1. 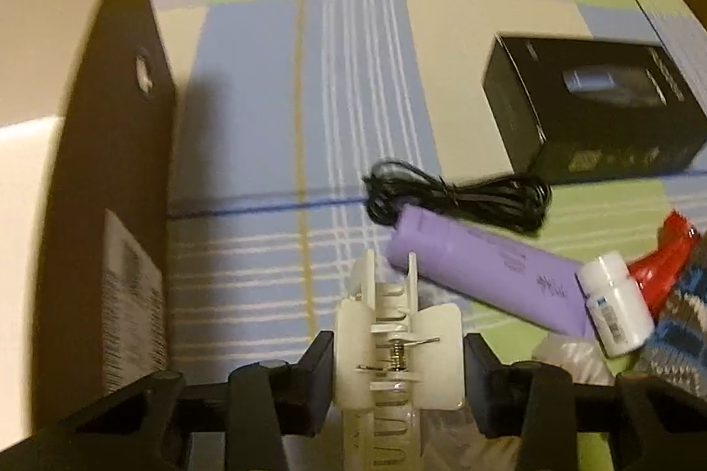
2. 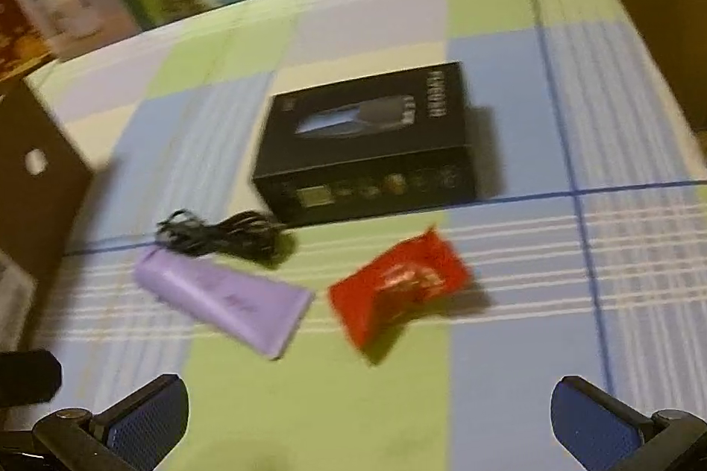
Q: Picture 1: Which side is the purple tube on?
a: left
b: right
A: b: right
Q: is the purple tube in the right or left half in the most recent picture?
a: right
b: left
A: b: left
